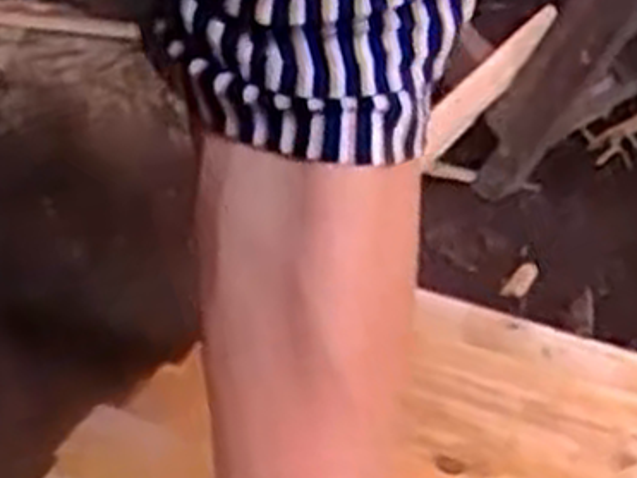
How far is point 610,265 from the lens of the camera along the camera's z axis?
1.373 metres

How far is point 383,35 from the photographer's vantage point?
0.384m

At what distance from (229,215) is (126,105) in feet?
3.909

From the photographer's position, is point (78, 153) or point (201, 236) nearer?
point (201, 236)

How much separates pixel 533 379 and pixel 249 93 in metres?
0.574

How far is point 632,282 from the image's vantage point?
1.358 meters

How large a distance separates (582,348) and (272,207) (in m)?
0.590

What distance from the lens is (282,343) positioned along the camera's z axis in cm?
40.9

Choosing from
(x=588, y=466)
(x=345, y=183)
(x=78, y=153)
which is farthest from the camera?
(x=78, y=153)

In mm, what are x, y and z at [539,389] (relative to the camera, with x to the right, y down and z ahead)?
(149, 101, 915)

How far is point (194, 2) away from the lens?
38.1cm

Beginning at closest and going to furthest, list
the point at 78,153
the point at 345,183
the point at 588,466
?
1. the point at 345,183
2. the point at 588,466
3. the point at 78,153

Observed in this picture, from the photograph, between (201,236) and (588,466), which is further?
(588,466)

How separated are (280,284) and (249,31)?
75 mm

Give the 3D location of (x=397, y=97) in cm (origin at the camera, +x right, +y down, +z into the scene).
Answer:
(2.3, -4.0, 39.2)

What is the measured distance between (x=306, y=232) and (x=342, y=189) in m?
0.016

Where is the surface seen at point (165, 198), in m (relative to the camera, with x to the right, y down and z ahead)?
(-0.152, -0.040, 1.390)

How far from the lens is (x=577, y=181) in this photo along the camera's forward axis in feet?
4.960

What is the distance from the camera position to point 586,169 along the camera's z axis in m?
1.528

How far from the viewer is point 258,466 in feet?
1.372

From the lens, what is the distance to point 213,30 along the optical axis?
0.382 metres

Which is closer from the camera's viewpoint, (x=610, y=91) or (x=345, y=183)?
(x=345, y=183)

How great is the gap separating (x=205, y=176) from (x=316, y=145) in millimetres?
44
